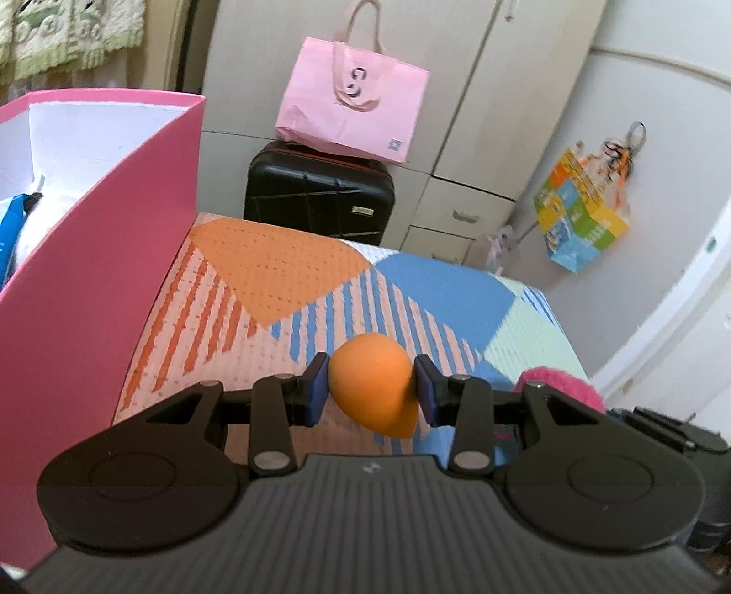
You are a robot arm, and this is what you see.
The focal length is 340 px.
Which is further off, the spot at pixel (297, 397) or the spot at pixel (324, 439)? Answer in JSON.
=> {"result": "spot at pixel (324, 439)"}
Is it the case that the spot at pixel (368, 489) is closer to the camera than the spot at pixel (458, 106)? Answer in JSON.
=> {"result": true}
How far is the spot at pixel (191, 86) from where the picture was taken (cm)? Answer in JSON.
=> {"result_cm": 86.4}
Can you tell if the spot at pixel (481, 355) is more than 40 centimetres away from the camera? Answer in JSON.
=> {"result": false}
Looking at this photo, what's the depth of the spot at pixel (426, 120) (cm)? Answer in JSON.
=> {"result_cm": 88.1}
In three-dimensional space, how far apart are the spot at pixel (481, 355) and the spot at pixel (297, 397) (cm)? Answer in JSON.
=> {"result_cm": 18.8}
